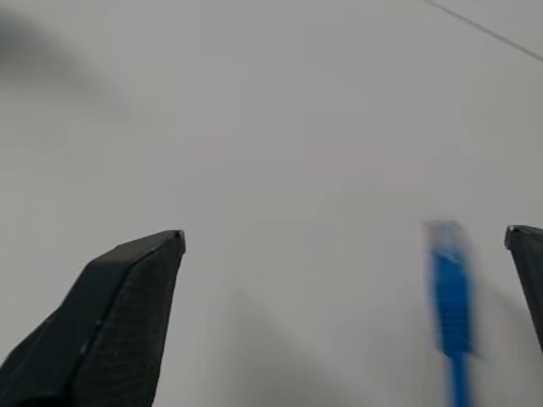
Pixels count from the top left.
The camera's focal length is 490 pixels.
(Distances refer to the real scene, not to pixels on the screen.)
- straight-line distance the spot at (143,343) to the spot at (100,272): 1.3 centimetres.
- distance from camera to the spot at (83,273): 7.5 centimetres.
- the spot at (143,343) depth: 7.8 centimetres.
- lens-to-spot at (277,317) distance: 12.6 centimetres.
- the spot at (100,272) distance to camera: 7.5 centimetres.
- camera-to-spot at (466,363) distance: 12.4 centimetres.
